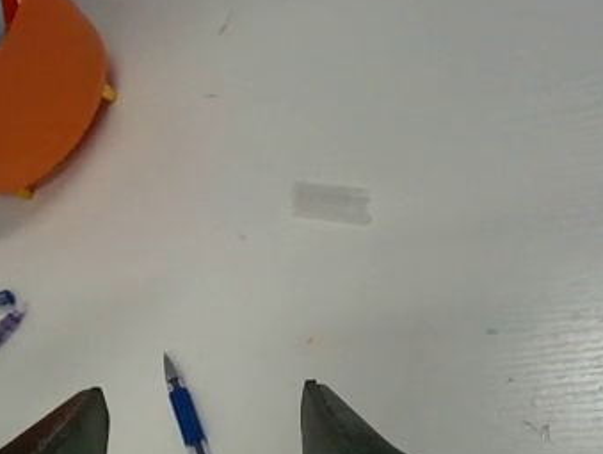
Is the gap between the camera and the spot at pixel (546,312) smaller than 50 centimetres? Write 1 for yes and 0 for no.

1

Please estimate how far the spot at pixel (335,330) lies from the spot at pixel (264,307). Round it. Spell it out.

four centimetres

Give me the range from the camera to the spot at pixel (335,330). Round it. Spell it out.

thirty-three centimetres

